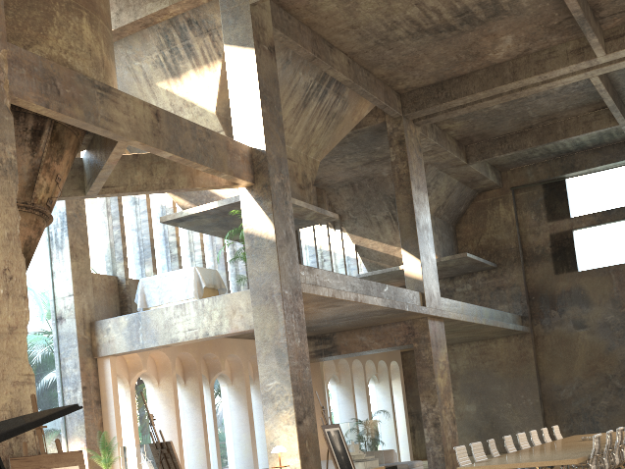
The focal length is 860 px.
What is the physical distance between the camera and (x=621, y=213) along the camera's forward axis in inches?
1113

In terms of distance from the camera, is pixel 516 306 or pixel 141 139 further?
pixel 516 306

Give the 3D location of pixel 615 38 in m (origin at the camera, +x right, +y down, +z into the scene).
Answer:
(6.48, -4.12, 19.73)

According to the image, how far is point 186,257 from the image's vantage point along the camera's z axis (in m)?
61.4

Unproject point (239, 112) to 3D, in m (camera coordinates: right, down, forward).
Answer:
(-1.26, -2.06, 15.18)

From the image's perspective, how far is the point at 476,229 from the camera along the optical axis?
98.6 feet

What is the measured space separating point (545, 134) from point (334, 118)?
25.7ft

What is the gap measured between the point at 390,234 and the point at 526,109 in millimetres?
5980

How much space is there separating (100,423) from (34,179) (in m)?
6.41

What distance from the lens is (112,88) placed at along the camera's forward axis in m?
11.9

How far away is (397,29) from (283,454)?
30.4 feet

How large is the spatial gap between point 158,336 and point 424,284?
7.57 meters

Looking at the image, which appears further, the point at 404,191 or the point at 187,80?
the point at 404,191

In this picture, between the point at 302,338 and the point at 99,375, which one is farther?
the point at 99,375

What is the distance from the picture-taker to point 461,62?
808 inches

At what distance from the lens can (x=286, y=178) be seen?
50.1 feet

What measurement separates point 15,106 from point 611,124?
59.7 ft

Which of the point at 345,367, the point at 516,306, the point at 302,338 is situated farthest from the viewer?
the point at 516,306

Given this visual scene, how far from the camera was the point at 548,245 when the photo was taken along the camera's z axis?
29.2 meters

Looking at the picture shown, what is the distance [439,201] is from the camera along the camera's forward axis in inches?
1110

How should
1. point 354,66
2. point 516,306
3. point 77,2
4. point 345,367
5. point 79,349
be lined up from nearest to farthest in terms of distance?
1. point 77,2
2. point 79,349
3. point 354,66
4. point 345,367
5. point 516,306

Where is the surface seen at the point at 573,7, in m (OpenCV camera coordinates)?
(4.87, -4.19, 17.28)

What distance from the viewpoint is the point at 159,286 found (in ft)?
55.1
